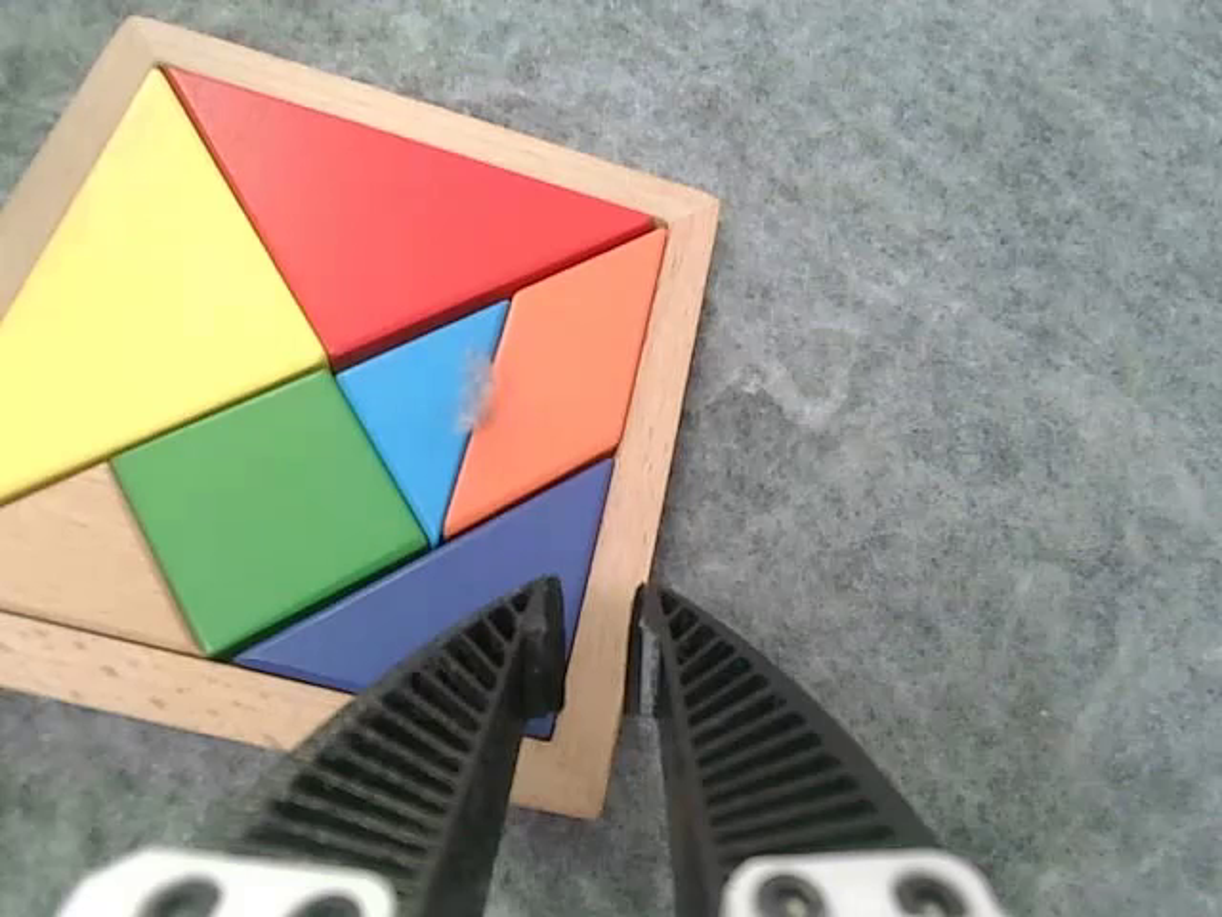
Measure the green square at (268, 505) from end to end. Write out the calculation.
True size ≈ 3.4 cm
Opposite edges: (220, 413), (318, 601)
Apparent size = √((318 − 220)² + (601 − 413)²) = 212 px
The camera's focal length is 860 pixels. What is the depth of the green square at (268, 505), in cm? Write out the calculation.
Depth = focal length × true size / apparent size = 860 × 3.4 / 212 = 13.8 cm
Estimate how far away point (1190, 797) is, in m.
0.16
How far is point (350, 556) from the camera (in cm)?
13.2
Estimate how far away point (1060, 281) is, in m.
0.20
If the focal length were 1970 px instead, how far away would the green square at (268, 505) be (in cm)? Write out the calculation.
Depth = focal length × true size / apparent size = 1970 × 3.4 / 212 = 31.6 cm
